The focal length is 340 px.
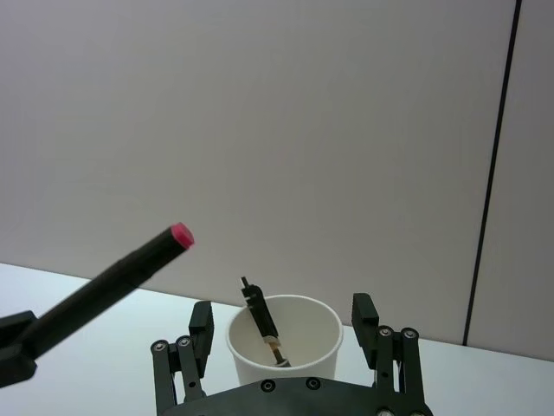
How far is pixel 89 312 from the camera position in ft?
0.543

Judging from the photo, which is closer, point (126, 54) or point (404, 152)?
point (404, 152)

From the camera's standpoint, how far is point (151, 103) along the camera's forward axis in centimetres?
41.1

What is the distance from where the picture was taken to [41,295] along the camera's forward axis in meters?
0.520

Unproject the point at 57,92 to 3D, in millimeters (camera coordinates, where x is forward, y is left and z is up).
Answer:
(456, 293, 157)

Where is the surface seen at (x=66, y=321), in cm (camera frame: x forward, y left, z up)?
(16.6, 10.2, -5.5)

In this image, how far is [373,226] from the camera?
36.5cm

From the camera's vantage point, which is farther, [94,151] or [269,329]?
[94,151]

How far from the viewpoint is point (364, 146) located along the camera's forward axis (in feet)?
1.115

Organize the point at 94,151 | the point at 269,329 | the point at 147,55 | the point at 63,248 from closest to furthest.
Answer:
the point at 269,329
the point at 147,55
the point at 94,151
the point at 63,248

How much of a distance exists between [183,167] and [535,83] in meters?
0.363

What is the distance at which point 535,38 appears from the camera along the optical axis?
266mm

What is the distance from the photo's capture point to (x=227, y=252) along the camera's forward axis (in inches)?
17.60

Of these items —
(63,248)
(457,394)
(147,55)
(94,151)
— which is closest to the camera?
(457,394)

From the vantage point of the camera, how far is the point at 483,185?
0.314m

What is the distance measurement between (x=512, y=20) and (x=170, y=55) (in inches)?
12.87

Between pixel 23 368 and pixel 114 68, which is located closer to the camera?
pixel 23 368

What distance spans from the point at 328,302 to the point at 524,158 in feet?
0.829

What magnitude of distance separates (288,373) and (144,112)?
1.152 feet

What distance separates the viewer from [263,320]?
275 mm

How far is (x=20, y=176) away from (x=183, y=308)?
0.347m

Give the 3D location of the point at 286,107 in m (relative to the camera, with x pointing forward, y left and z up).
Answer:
(0.355, -0.012, 0.105)

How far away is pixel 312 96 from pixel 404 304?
24.9 cm
